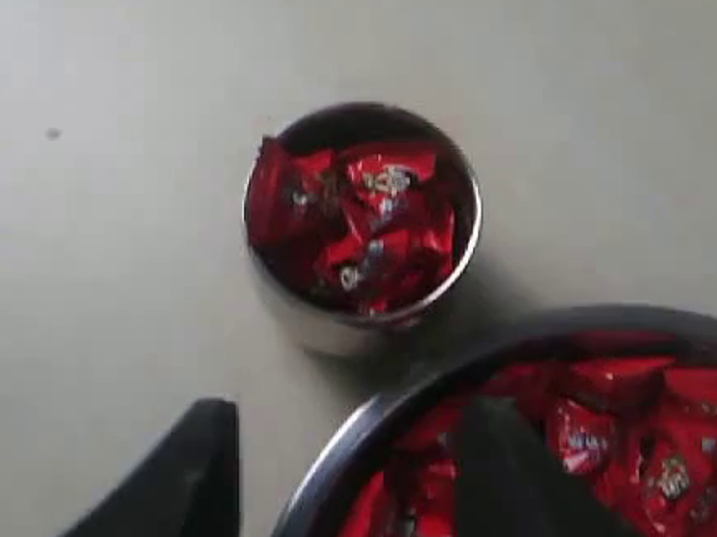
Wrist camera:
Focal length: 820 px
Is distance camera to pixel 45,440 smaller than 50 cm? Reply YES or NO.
YES
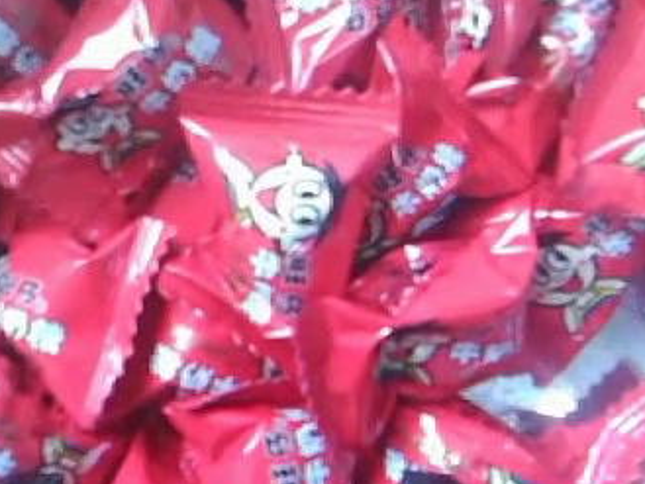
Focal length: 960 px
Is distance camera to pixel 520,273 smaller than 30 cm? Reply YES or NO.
YES
